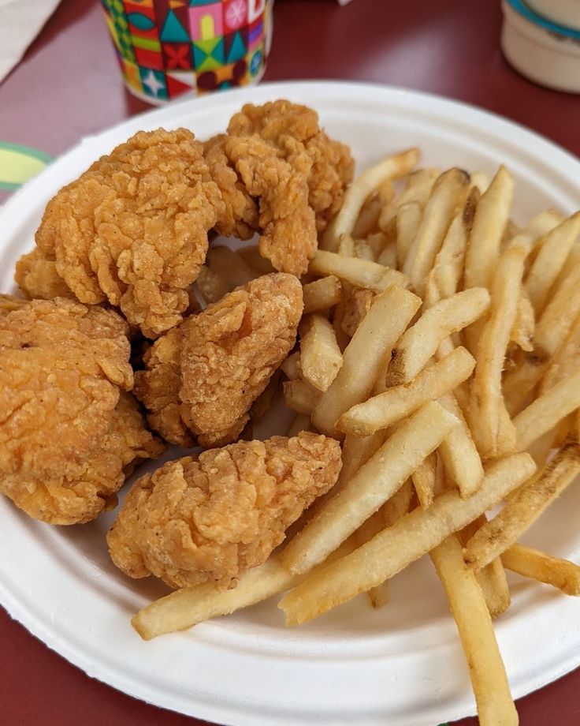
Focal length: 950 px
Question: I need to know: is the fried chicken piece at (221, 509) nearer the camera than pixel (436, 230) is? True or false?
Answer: True

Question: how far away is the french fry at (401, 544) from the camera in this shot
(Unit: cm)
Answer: I'd estimate 29.6 centimeters.

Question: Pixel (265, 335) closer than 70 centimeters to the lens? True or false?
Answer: True

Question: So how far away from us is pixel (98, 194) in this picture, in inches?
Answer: Estimated at 12.6 inches.

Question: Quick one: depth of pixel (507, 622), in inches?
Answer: I'd say 11.8 inches.

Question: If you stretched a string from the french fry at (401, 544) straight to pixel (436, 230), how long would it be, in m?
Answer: Estimated: 0.122 meters.

